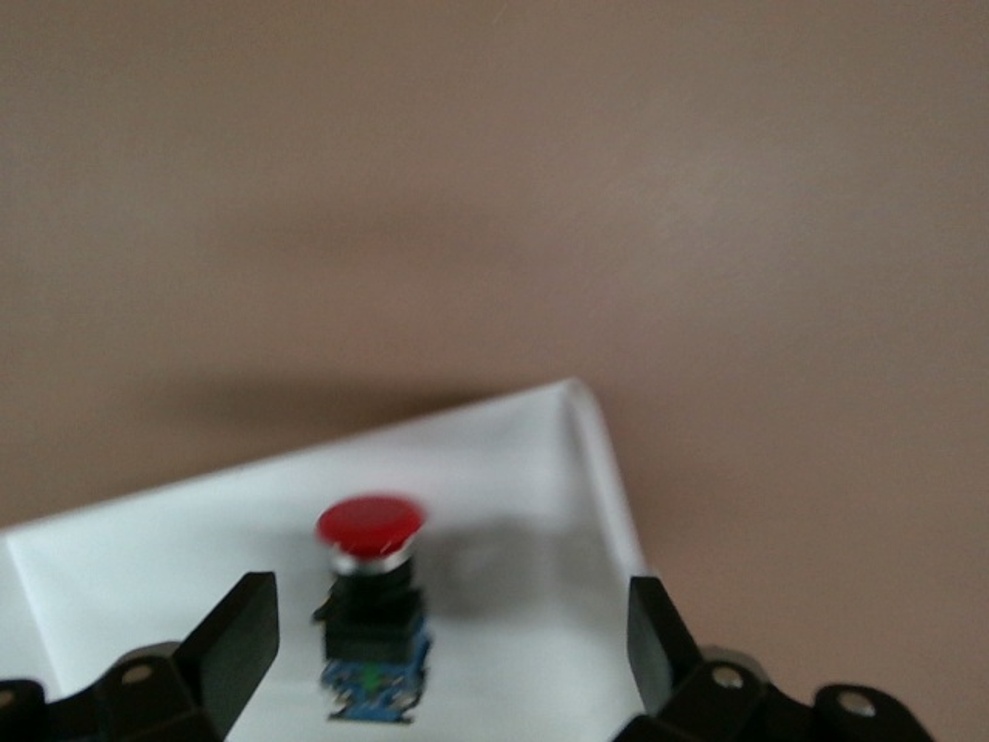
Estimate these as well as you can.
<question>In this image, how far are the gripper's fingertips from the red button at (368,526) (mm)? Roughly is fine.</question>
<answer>68 mm.</answer>
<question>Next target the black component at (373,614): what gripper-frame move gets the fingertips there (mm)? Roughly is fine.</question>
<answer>35 mm to the left, 35 mm down, 51 mm forward.</answer>
